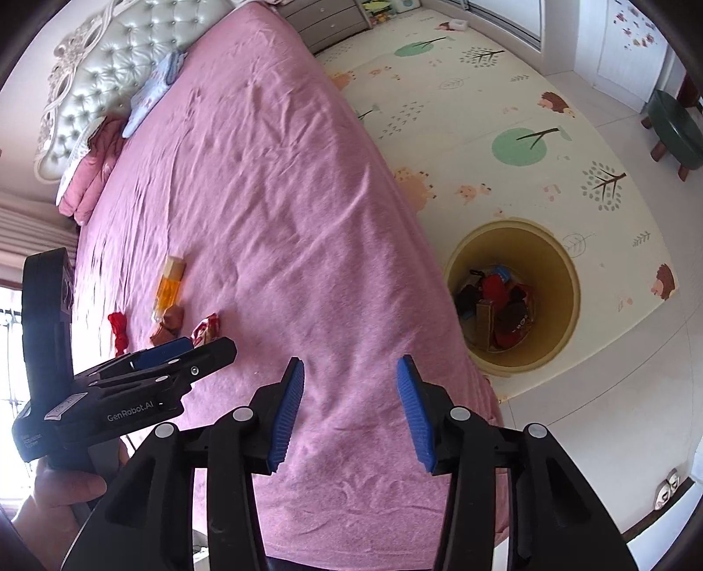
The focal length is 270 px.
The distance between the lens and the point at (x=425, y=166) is 80.4 cm.
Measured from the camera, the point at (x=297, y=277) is 29.6 cm away.
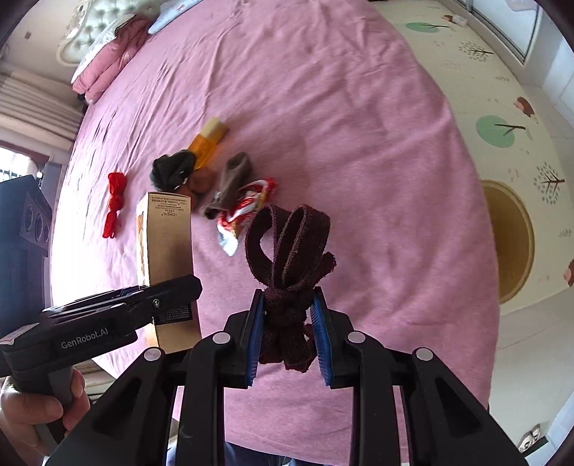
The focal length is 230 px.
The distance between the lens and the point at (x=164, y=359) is 6.4 cm.
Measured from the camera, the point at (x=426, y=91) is 22.2 cm away.
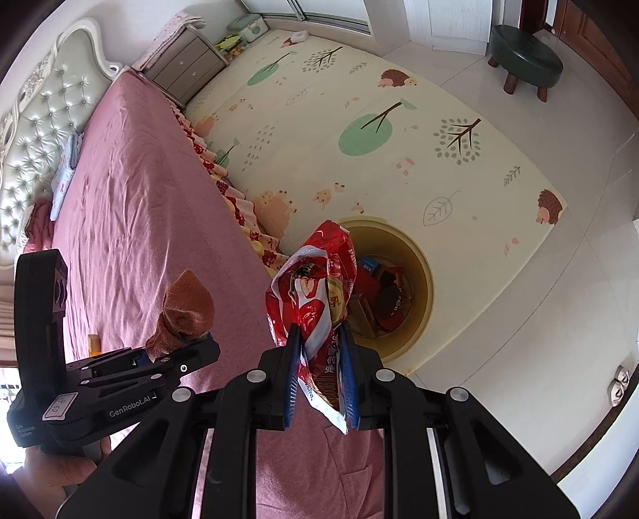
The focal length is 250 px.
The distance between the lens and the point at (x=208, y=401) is 6.7 cm.
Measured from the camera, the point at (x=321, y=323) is 10.7 cm away.
